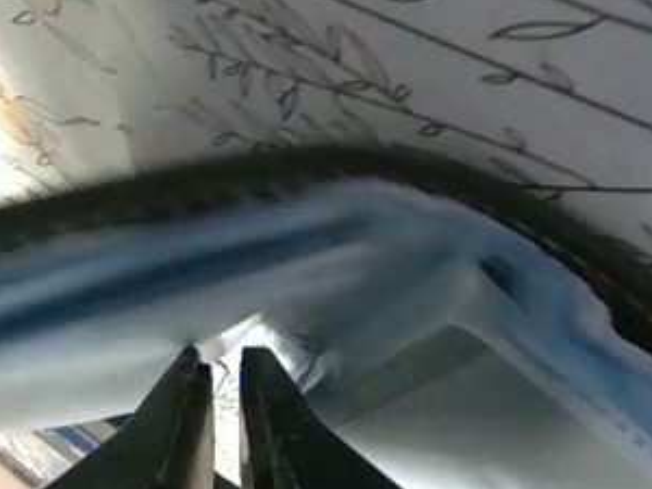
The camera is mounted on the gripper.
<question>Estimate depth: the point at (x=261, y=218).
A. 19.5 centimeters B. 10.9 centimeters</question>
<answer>B</answer>
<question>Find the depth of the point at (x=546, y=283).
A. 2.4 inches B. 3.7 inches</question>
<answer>B</answer>
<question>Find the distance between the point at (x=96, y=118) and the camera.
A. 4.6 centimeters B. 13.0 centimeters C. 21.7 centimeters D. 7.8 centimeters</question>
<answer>B</answer>
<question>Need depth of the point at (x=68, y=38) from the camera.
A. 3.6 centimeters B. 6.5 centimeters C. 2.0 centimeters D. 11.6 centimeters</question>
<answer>D</answer>
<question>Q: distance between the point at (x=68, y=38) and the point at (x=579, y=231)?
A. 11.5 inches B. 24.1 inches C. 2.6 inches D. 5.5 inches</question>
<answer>C</answer>
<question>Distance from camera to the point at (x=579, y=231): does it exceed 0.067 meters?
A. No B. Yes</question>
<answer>B</answer>
